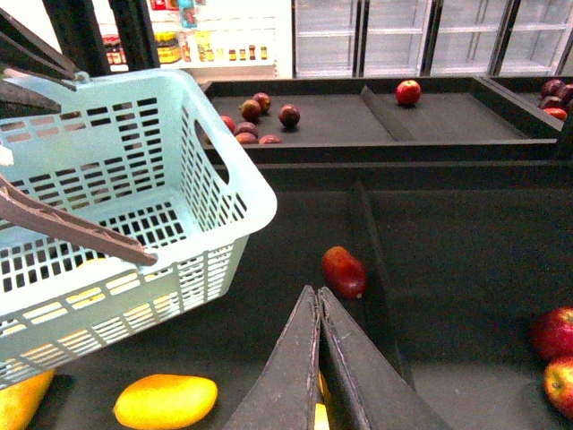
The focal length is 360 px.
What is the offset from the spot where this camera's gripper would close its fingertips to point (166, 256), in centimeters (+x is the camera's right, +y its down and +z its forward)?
(-10.1, 0.6, 17.6)

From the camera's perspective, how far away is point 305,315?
3.30 inches

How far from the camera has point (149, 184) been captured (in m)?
0.557

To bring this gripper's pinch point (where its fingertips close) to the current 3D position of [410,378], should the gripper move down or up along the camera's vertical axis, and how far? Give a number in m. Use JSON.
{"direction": "down", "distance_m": 0.199}

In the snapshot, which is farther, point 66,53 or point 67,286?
point 66,53

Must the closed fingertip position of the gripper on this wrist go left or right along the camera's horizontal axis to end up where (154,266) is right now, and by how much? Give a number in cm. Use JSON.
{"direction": "left", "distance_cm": 10.8}

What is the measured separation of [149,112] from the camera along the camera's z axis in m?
0.496

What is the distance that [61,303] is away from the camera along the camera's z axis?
277 millimetres

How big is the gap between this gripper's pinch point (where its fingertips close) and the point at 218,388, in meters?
0.462

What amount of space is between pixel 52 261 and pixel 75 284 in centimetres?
28.1

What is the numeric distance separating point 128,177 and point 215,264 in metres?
0.273

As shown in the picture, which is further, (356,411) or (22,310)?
(22,310)

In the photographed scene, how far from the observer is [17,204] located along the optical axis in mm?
201

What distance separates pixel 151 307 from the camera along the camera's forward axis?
360 millimetres

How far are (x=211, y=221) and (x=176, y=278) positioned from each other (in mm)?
144

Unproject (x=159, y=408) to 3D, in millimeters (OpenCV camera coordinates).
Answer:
(-158, 236, 439)

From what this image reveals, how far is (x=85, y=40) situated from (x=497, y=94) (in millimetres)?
1354

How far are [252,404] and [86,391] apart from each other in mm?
557

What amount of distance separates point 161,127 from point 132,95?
61 millimetres

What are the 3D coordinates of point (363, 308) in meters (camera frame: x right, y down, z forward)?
(0.135, 0.156, 0.625)

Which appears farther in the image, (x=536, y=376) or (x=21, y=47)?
(x=536, y=376)

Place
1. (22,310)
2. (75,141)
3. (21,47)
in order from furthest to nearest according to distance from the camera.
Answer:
(75,141) > (21,47) > (22,310)

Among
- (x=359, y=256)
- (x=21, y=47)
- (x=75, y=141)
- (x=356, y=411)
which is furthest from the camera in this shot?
(x=359, y=256)

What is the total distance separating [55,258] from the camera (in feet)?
1.583

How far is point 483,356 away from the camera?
53.0 cm

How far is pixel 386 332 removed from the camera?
54.6 cm

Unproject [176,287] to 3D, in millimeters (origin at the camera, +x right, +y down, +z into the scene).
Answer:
(-108, 66, 348)
